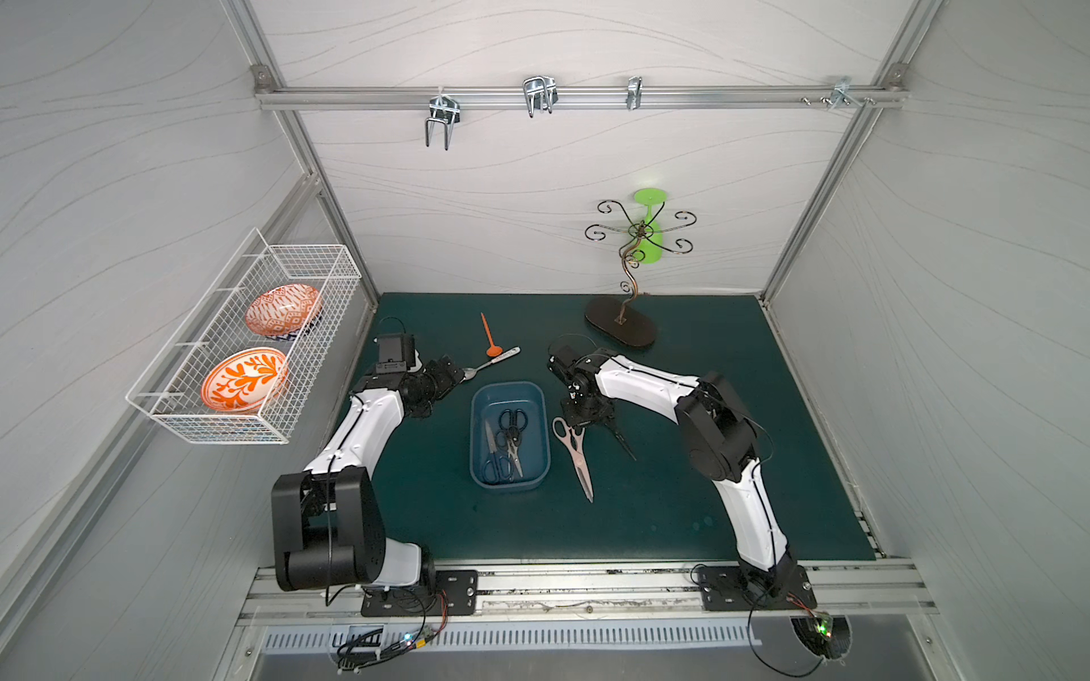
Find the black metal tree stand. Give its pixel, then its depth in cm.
(621, 321), 115.0 cm
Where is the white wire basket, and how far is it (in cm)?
(244, 369), 64.7 cm
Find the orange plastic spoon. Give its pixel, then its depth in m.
(495, 350), 1.100 m
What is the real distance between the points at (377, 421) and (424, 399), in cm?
20.8
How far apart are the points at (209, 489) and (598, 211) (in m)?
0.896
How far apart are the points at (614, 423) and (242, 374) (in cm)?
71.9
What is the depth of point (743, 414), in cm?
58.8
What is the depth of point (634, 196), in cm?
99.0
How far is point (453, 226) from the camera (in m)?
1.078
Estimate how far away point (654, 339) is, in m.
1.133
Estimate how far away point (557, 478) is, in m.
0.888
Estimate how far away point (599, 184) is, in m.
0.999
